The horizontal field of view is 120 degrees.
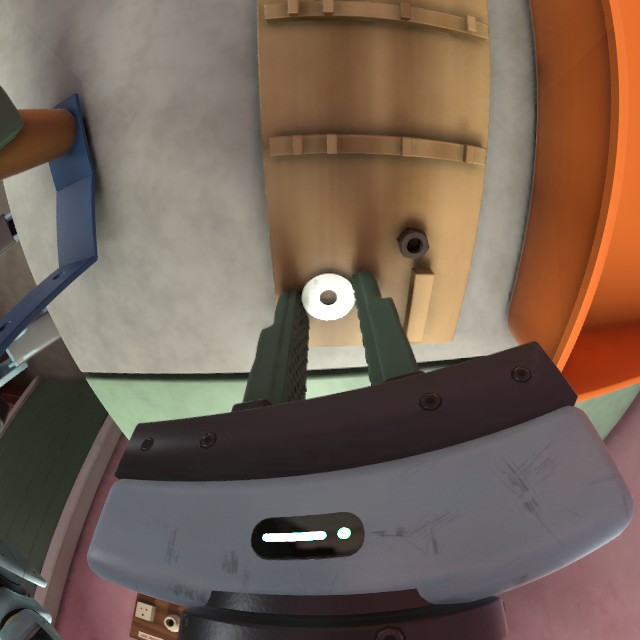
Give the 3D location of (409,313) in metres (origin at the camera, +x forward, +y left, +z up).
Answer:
(0.149, -0.045, 0.003)

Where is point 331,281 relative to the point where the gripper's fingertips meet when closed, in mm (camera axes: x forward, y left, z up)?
(-8, -1, 8)

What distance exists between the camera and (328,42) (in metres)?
0.086

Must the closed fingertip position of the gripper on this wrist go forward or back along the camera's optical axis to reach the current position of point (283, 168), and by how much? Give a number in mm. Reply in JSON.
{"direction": "back", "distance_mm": 35}

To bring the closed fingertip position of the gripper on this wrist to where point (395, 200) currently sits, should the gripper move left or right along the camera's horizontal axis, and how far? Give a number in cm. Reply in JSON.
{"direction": "right", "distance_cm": 2.8}

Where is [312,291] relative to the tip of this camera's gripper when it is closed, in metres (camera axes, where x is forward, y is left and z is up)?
(-0.005, 0.008, 0.003)

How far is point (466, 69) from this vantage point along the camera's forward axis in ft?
0.292

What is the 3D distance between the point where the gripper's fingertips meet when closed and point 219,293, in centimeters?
5.9

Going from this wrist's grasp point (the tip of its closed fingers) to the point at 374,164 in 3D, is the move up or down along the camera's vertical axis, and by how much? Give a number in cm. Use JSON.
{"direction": "up", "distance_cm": 5.5}

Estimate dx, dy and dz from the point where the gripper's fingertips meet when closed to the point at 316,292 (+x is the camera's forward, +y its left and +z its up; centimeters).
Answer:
(-0.5, 0.6, 0.3)

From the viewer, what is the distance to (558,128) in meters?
0.086

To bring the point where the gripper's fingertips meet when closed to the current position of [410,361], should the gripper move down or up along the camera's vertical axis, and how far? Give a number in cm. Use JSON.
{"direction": "down", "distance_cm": 2.3}

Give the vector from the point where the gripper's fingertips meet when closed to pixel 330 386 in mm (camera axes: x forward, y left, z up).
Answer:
(43, -2, -54)

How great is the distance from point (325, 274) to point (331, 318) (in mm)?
25

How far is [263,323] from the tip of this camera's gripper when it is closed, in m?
0.041

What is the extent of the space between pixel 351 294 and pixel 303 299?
24 millimetres

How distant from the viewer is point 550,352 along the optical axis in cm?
11.9

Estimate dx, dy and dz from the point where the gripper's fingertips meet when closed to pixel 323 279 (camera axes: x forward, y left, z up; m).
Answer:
(-0.009, 0.003, 0.008)

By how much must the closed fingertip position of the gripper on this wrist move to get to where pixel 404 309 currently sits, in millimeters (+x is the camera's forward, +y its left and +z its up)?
(4, -39, -5)
